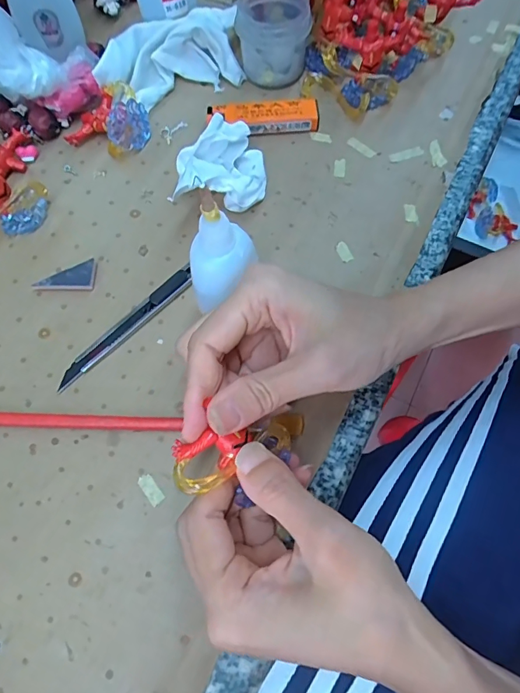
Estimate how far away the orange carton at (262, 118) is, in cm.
32.0
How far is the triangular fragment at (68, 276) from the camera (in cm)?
28.2
